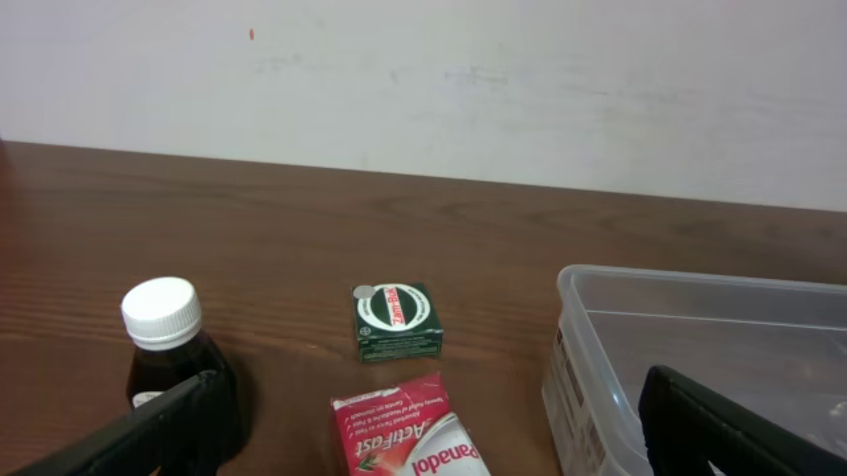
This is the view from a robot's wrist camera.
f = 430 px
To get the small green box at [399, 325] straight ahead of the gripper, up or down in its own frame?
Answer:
down
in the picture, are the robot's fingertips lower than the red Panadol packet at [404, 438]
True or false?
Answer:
false
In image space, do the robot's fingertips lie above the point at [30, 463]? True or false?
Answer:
true
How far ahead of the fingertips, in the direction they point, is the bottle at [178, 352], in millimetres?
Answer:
86 millimetres
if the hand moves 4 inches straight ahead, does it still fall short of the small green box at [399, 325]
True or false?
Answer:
true
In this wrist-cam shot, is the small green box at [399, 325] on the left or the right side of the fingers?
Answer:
left
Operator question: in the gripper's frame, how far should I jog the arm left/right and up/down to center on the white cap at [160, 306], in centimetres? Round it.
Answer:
left: 12 centimetres, down: 4 centimetres
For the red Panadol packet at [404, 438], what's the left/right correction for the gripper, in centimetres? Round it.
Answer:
left: 1 centimetre
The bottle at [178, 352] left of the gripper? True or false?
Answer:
true
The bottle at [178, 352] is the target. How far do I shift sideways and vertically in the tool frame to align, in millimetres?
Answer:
left: 117 millimetres, down: 65 millimetres
